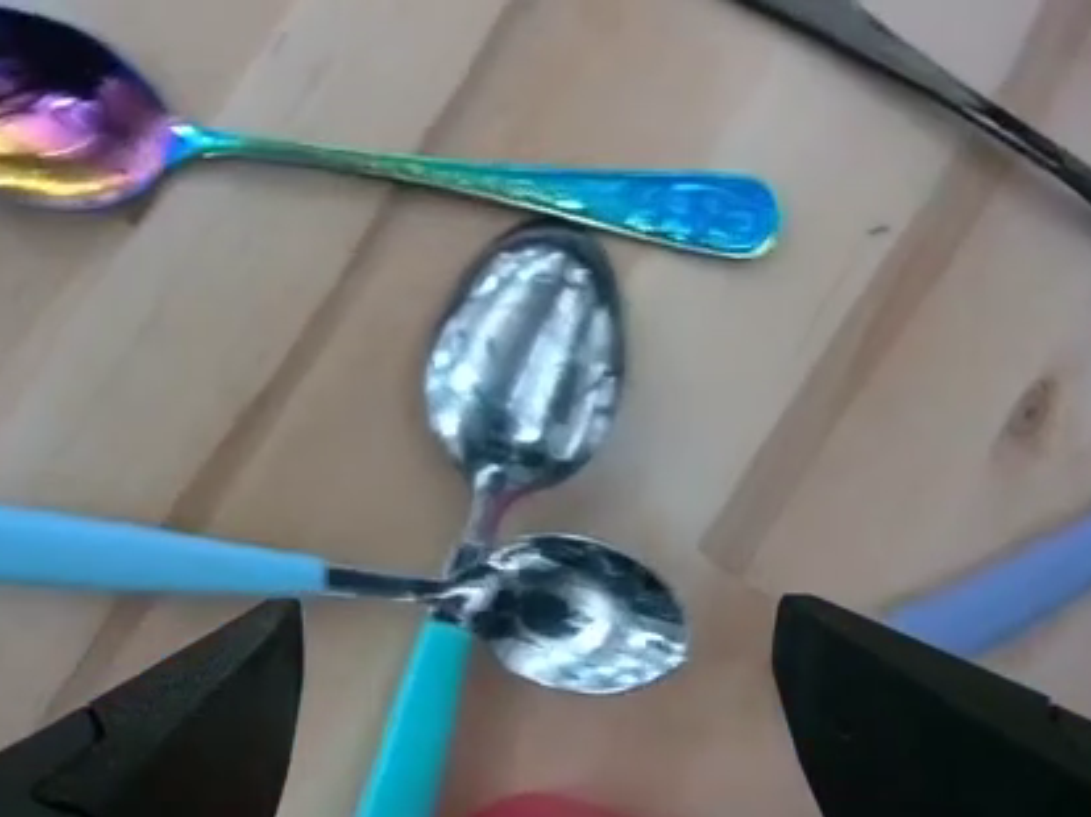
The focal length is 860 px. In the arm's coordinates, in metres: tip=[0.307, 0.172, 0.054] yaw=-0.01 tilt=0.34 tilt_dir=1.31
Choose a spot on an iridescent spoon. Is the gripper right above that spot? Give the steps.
Iridescent spoon: at (272, 146)
Spot straight below the gripper: (493, 578)
Gap right in the image ≈ -0.043 m
Gap up in the image ≈ 0.085 m
Image right, in the arm's axes = (cos(yaw), sin(yaw)) = (cos(-0.01), sin(-0.01)) = (1.000, -0.010)
Image up, in the arm's axes = (-sin(yaw), cos(yaw)) = (0.010, 1.000)
Move = gap right × image right + gap up × image up = -0.043 × (1.000, -0.010) + 0.085 × (0.010, 1.000) = (-0.042, 0.085) m
Target = tip + move = (0.307, 0.172) + (-0.042, 0.085) = (0.265, 0.257) m
Distance to move = √((-0.042)² + 0.085²) = 0.095 m
Lined up (within 0.02 m)? 0.095 ≥ 0.02, so no
